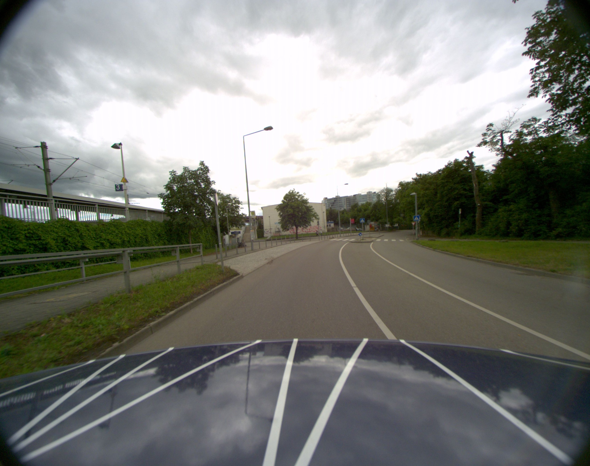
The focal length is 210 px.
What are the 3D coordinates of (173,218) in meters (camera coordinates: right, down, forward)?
(-10.65, -1.48, 17.96)

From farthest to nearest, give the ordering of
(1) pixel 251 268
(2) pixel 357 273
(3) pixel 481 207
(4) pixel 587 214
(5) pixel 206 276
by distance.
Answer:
1. (3) pixel 481 207
2. (4) pixel 587 214
3. (1) pixel 251 268
4. (2) pixel 357 273
5. (5) pixel 206 276

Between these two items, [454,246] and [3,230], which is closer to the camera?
[3,230]

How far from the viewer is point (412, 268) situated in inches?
361

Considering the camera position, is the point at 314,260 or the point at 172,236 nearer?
the point at 314,260

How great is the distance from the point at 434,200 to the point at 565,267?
25567 mm

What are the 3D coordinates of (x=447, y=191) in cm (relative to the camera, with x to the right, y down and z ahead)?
(1863, -543, 2543)

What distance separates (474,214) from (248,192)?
2560 centimetres

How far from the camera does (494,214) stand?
72.9 feet

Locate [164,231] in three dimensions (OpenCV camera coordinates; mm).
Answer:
(-11461, -306, 18089)

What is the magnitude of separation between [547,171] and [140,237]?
29021 millimetres

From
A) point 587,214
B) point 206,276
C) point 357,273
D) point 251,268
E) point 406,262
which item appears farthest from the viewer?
point 587,214

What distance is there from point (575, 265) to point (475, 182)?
19318 mm

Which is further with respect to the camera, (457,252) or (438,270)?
(457,252)

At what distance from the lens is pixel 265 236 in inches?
2138

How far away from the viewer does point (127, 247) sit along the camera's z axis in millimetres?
13391

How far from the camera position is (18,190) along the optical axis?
1954cm

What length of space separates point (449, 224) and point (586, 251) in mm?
20558

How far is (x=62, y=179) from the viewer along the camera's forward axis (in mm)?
18357

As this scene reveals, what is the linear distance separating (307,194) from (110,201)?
109ft

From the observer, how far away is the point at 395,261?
1113 centimetres

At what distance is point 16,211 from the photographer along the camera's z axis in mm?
8345

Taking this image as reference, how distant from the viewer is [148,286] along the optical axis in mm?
5584
